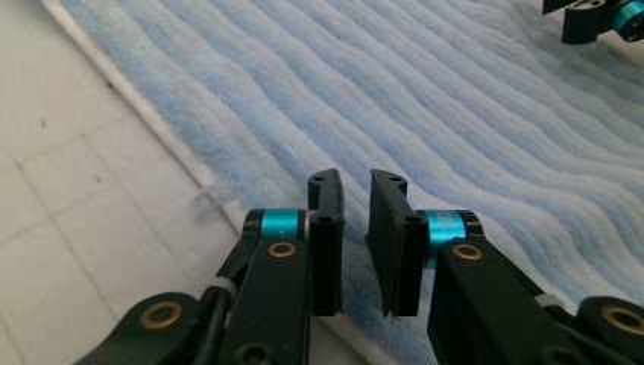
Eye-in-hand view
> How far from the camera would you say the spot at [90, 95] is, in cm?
The camera is 12.4 centimetres from the spot at [90, 95].
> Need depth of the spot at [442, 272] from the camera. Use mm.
Estimated at 67 millimetres.
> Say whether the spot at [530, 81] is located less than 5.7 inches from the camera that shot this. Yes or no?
no
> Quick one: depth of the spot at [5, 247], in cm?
About 9.1 centimetres from the camera.
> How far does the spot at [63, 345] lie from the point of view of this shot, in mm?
81 millimetres, roughly.
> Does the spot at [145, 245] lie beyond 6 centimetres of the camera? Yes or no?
yes
